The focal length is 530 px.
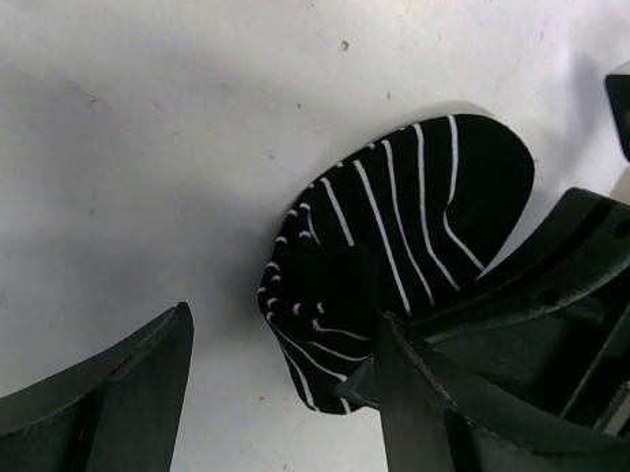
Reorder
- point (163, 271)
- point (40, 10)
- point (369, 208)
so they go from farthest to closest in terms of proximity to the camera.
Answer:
point (369, 208)
point (163, 271)
point (40, 10)

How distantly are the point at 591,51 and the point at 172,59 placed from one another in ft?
0.620

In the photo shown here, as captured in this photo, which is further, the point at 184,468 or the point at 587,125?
the point at 587,125

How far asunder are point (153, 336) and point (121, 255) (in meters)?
0.038

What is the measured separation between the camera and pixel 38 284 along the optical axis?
13.5cm

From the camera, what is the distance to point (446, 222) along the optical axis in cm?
20.5

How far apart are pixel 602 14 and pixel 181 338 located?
0.716 ft

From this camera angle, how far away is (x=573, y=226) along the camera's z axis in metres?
0.197

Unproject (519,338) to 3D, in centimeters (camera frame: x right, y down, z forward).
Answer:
(7.2, 3.6, 18.7)

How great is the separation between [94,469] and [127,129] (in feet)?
0.277

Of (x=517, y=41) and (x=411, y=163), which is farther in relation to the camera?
(x=517, y=41)

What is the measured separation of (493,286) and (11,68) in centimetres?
16.7

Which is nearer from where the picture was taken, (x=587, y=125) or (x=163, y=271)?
(x=163, y=271)

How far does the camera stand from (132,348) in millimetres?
107

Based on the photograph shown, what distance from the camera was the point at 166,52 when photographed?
133mm

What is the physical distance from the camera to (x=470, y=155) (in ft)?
0.635

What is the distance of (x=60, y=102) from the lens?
4.86 inches

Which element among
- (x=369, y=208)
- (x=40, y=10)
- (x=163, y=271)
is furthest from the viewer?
(x=369, y=208)

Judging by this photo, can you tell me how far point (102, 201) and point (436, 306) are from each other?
0.127 metres

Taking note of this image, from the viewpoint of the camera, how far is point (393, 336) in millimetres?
121

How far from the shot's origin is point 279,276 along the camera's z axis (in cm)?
16.9

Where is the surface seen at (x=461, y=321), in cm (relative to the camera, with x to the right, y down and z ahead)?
(5.2, 3.0, 18.7)

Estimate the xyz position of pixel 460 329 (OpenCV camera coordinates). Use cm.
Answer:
(5.0, 3.3, 18.5)
